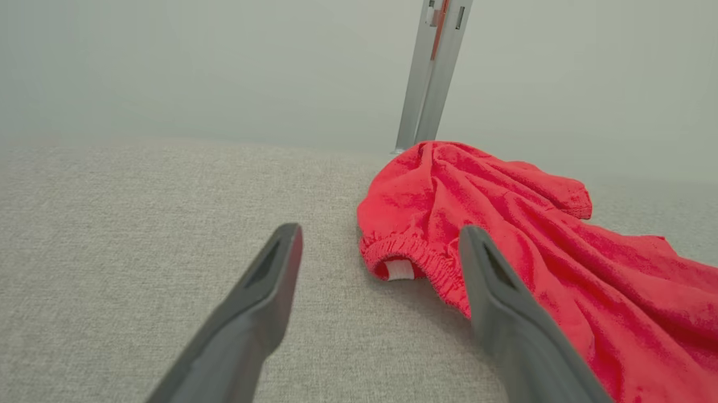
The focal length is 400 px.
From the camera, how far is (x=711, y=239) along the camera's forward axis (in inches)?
14.46

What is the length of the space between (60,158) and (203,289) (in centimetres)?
23.1

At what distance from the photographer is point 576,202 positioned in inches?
13.36

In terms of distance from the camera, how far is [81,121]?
2.258ft

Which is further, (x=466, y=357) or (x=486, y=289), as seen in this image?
(x=466, y=357)

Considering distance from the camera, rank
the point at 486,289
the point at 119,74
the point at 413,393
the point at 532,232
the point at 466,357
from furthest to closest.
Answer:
the point at 119,74 > the point at 532,232 > the point at 466,357 > the point at 413,393 > the point at 486,289

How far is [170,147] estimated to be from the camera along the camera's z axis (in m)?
0.397

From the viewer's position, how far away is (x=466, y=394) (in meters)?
0.198

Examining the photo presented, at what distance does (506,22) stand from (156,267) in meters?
0.656

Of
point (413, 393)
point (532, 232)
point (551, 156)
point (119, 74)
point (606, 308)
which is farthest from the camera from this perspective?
point (551, 156)

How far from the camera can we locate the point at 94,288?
22.7 centimetres

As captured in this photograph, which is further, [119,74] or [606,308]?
[119,74]

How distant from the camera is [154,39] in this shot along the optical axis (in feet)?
2.069

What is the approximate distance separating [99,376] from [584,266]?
29.5cm

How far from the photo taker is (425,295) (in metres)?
0.250

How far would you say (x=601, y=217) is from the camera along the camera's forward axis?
367mm

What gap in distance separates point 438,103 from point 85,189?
1.900 ft

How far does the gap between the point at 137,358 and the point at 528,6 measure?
722mm

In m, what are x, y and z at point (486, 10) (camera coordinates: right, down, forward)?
(0.211, -0.316, 0.646)

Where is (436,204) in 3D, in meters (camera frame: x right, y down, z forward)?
(0.054, 0.002, 0.272)

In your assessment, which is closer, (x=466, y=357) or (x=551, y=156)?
(x=466, y=357)

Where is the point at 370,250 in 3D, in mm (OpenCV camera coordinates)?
(7, 31, 247)

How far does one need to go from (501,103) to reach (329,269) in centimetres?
60.2
